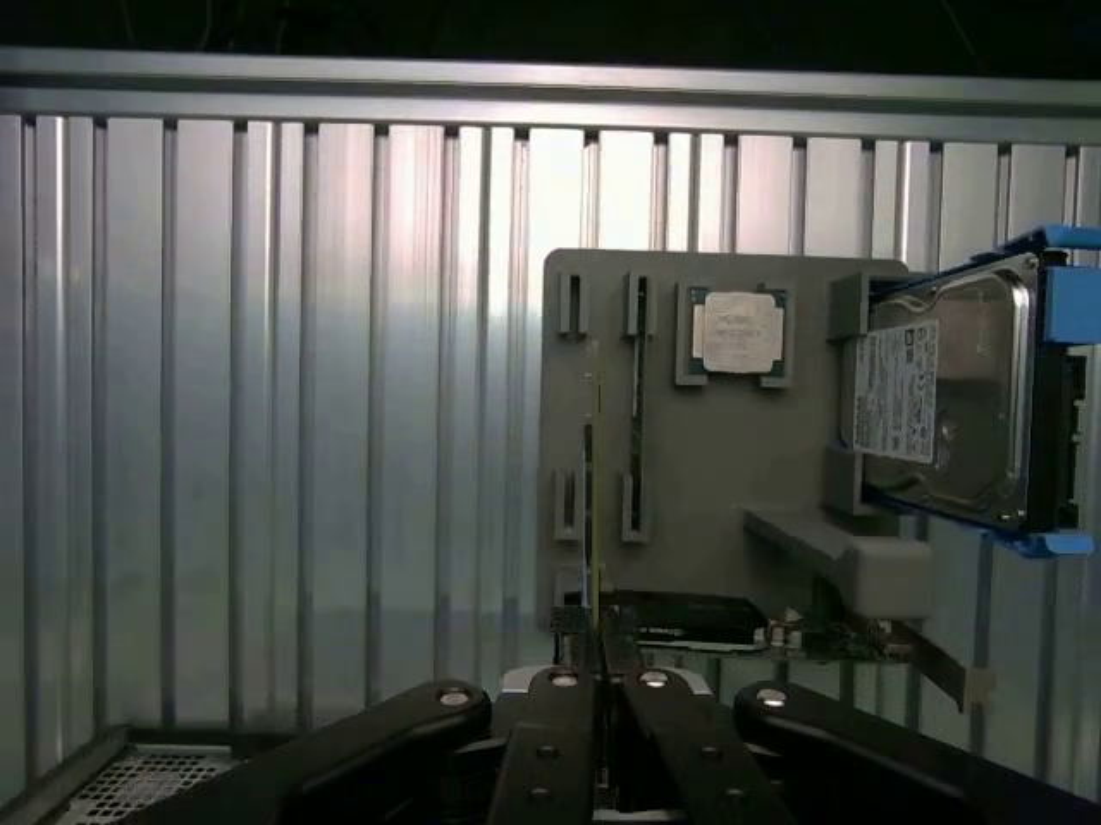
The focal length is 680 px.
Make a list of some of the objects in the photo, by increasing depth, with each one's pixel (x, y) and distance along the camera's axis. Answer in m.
gray plastic holder: [886, 578], 0.246 m
silver hard drive: [940, 380], 0.282 m
gray plastic holder: [850, 294], 0.354 m
gray plastic holder: [633, 281], 0.358 m
gray plastic holder: [630, 535], 0.361 m
black mesh tray: [124, 770], 0.361 m
gray plastic holder: [573, 287], 0.365 m
gray plastic holder: [683, 377], 0.369 m
gray plastic holder: [568, 494], 0.372 m

